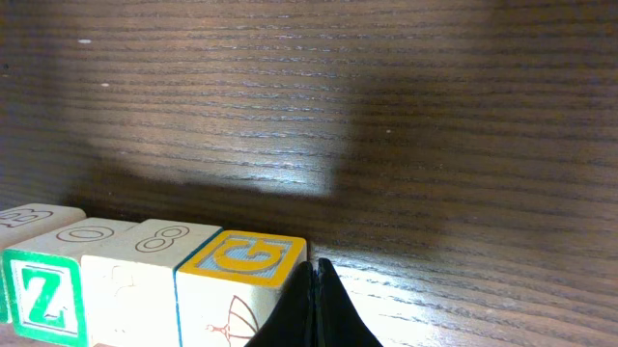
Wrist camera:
The distance between the camera and the point at 522,238 comes out to 9.4 centimeters.
The point at 544,217 sits 9.2 centimeters from the camera.
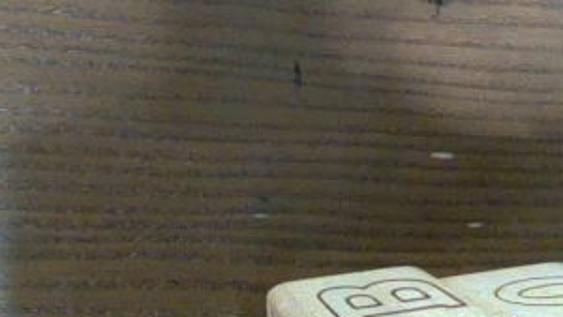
The distance between the camera and the point at 492,211 comes out to 14.4 centimeters.
The point at 126,126 sits 12.4 centimeters from the camera.
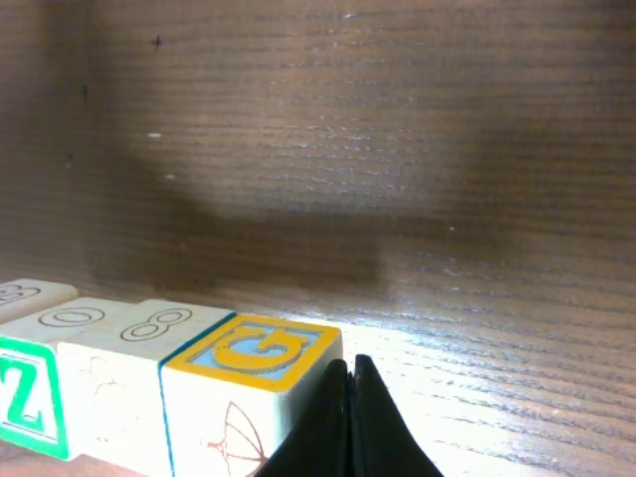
The distance between the camera and the point at 305,422 comes out to 6.6 centimeters.
The point at 256,61 sits 15.5 centimeters from the camera.
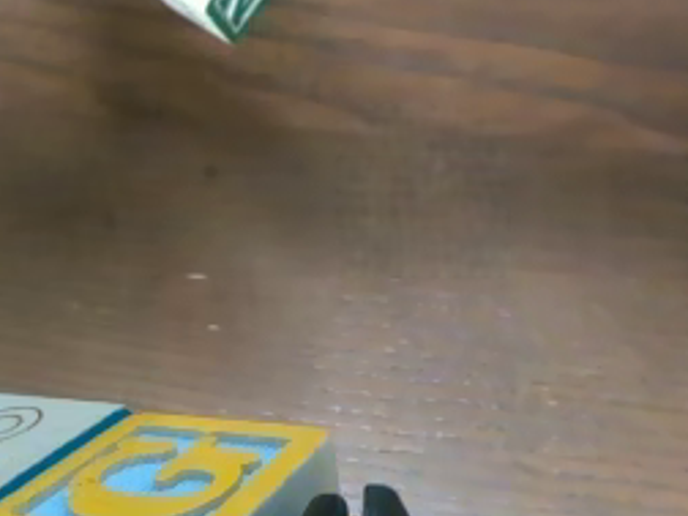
The distance between the camera and the point at 615,500 comes out to 25.2 centimeters.
The point at 86,258 sits 29.7 centimeters from the camera.
